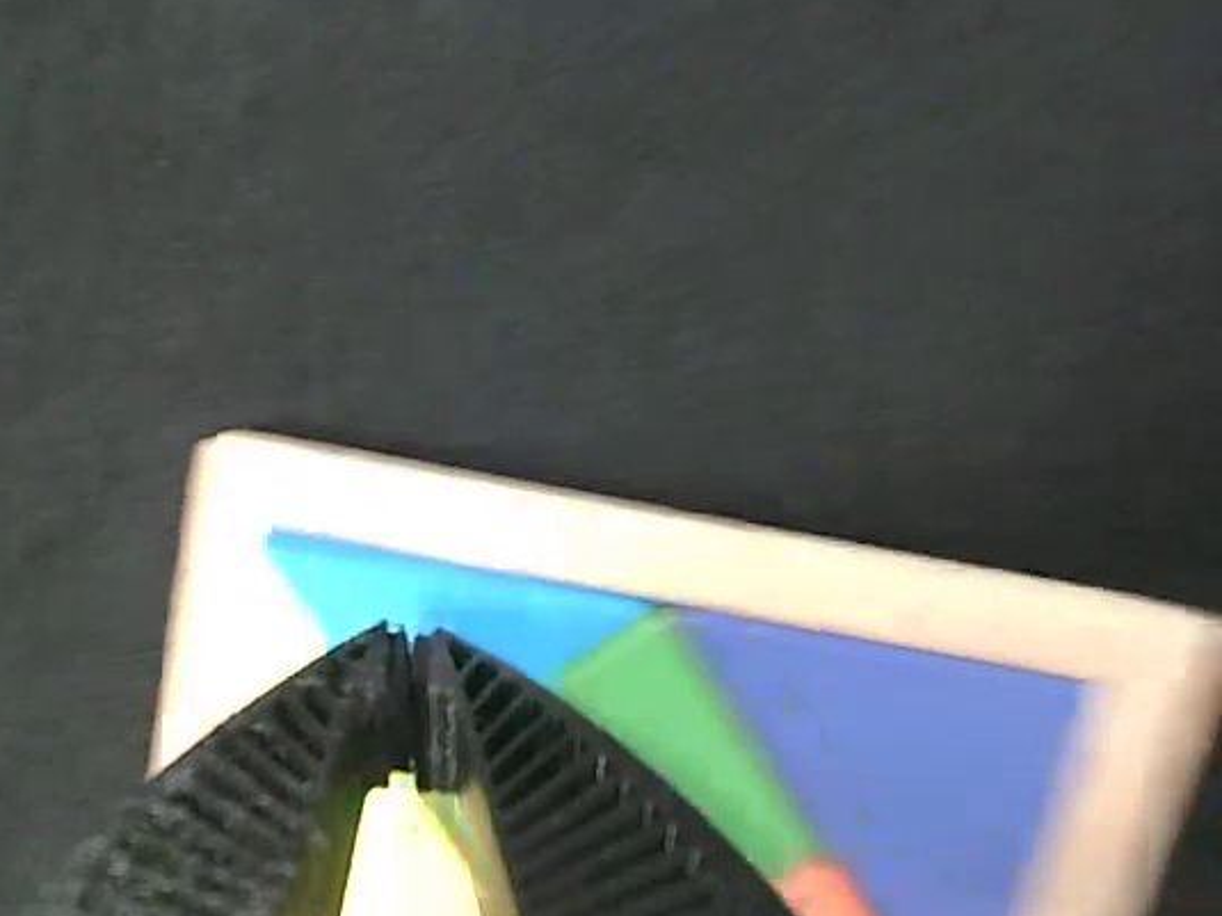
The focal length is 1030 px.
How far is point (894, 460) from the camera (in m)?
0.134
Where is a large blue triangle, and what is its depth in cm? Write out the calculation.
Location: (540, 624)
Endpoints: (290, 584), (600, 643)
Size in the image = √((600 - 290)² + (643 - 584)²) = 316 px
Physical size ≈ 4.3 cm
Distance = focal length · physical size / size in the image = 1030 · 4.3 / 316 = 14.0 cm
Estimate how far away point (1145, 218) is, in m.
0.127
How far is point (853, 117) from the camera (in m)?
0.131
